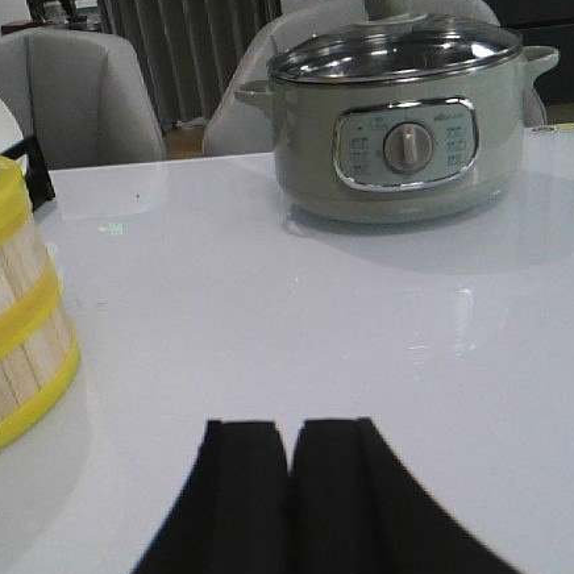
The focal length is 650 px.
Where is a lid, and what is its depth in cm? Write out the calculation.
Position in the image: (356, 54)
Edge pixels: (269, 65), (519, 35)
Apparent span = √((519 - 269)² + (65 - 35)²) = 252 px
Actual span ≈ 23.6 cm
Distance from the camera = focal length × actual span / apparent span = 650 × 23.6 / 252 = 60.9 cm
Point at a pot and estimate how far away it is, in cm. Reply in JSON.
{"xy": [394, 113], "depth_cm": 52.7}
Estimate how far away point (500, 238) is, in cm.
56.1
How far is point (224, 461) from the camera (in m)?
0.10
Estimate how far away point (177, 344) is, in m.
0.47
